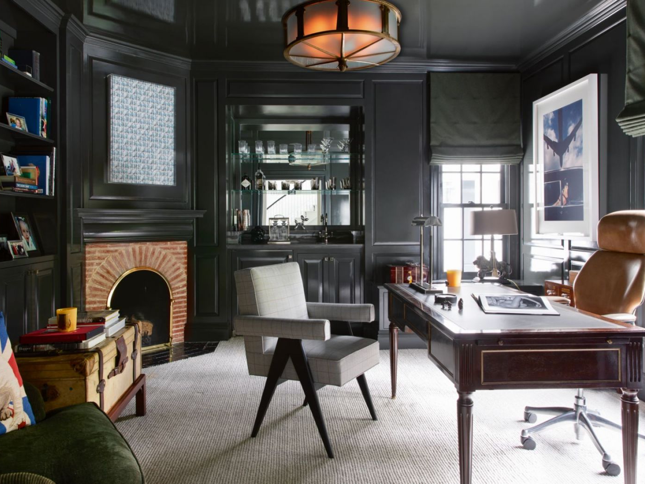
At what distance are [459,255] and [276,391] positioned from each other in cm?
306

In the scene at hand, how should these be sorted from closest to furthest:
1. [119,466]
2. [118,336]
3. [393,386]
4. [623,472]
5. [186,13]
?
[119,466] < [623,472] < [118,336] < [393,386] < [186,13]

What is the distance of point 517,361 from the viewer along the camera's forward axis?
6.46 ft

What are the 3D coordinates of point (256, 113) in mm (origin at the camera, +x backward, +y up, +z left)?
(-5589, 1564, 806)

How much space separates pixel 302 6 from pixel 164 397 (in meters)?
2.91

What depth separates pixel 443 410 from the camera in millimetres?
3198

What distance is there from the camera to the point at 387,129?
208 inches

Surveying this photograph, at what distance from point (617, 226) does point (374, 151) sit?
2.83 meters

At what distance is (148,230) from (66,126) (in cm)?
131

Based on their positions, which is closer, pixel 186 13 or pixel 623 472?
pixel 623 472

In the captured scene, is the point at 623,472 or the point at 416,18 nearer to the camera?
the point at 623,472

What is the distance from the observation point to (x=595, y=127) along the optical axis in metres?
3.91

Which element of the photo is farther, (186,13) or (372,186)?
(372,186)

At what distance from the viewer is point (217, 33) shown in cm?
446

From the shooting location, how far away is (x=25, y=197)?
3.79 metres

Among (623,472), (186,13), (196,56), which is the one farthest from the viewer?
(196,56)

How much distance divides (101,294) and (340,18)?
11.2ft

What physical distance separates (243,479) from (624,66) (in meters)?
4.01

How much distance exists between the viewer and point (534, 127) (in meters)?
4.86

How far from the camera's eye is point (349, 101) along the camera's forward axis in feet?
17.4

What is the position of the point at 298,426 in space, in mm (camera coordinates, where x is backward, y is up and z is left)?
(-2945, -1177, 155)

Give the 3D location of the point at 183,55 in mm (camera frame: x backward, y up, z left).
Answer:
(-5042, 2036, 1520)

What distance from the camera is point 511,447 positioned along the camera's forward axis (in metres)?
2.64
